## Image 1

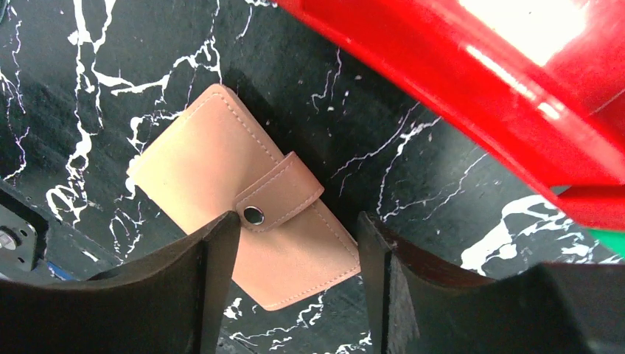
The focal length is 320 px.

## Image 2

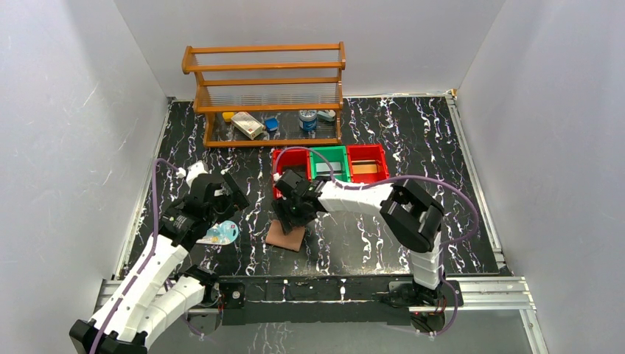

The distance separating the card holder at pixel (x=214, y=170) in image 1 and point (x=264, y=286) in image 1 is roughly 68 mm.
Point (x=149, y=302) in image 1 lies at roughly 65 mm from the camera.
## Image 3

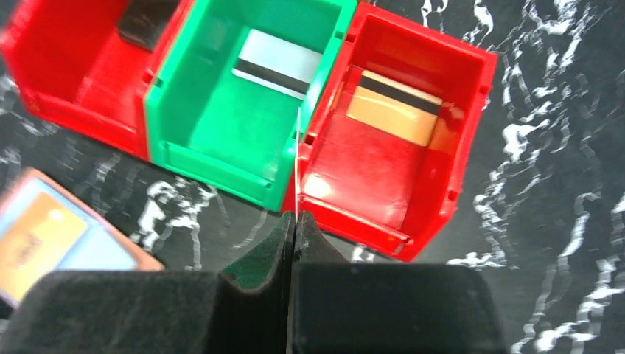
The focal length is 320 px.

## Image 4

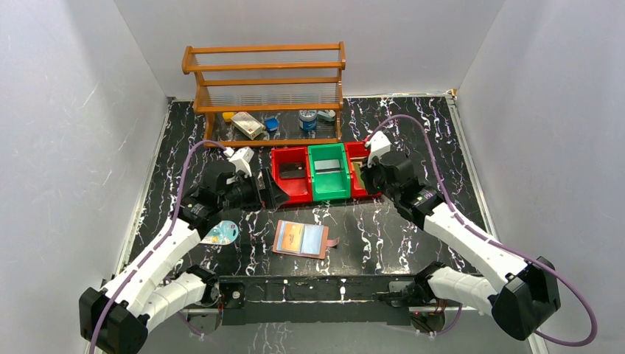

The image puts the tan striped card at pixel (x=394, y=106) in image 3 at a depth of 323 mm.
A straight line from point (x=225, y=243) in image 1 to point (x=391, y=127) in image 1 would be 80 mm long.
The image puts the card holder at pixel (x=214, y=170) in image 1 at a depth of 139 mm.
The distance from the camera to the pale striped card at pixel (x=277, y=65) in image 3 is 326 mm.
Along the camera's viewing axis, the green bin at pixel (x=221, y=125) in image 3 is 315 mm out.
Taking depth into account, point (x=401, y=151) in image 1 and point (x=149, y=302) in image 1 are 104 mm apart.
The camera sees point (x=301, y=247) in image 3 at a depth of 97 mm.
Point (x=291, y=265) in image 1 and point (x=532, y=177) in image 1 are 108 mm apart.
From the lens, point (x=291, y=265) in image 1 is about 157 mm away.
